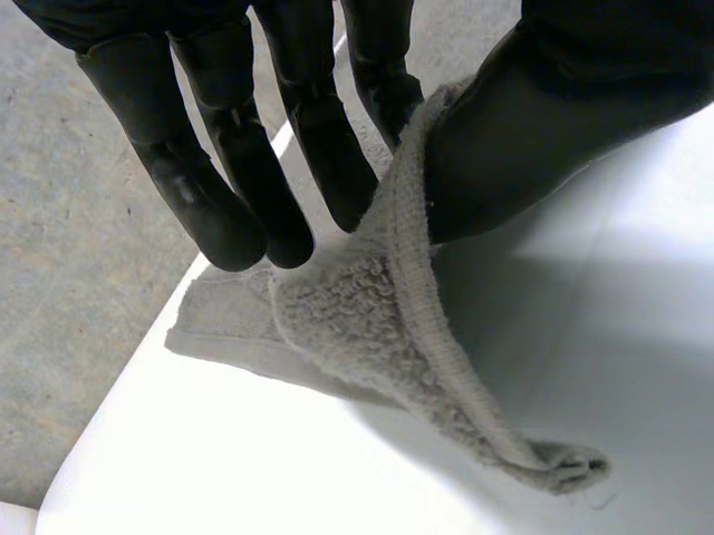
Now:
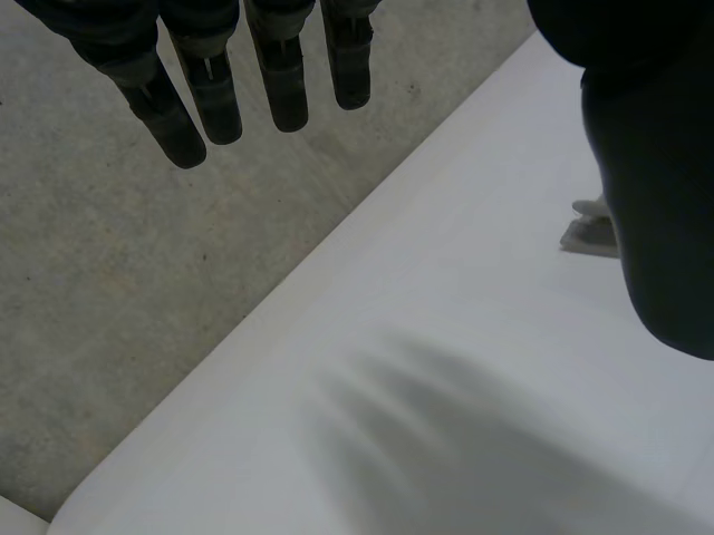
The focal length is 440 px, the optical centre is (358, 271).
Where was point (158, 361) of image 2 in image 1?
[109, 328]
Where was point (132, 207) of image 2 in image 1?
[31, 171]
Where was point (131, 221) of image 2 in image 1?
[34, 186]
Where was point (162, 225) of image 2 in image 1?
[71, 184]
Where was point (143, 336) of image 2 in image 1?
[85, 305]
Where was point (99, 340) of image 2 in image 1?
[37, 319]
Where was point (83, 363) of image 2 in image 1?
[26, 347]
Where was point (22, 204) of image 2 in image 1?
out of view
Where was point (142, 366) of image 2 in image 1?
[92, 336]
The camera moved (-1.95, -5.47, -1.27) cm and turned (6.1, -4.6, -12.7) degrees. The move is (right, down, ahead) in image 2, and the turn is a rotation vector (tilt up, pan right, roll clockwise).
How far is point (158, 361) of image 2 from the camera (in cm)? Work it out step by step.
Match in image 1: (109, 328)
Lens distortion: small
Corrected for the turn = (109, 328) rotated by (-6.1, 4.6, 12.7) degrees = (140, 321)
Shift in y = 321 - 361 = -40 px
Pixels from centre = 321 - 271 = 50 px
Depth = (focal length · move down - pixels from centre · move ahead) / shift = (440 · (-5.47) - 50 · (-1.27)) / (-40) = (-2406.8 - (-63.5)) / (-40) = -2343.3 / (-40) = 58.6 cm
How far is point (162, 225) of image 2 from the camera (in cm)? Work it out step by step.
Match in image 1: (71, 184)
Lens distortion: small
Corrected for the turn = (71, 184) rotated by (-6.1, 4.6, 12.7) degrees = (143, 181)
Shift in y = 181 - 225 = -44 px
Pixels from centre = 181 - 271 = -90 px
Depth = (focal length · move down - pixels from centre · move ahead) / shift = (440 · (-5.47) - (-90) · (-1.27)) / (-44) = (-2406.8 - 114.3) / (-44) = -2521.1 / (-44) = 57.3 cm
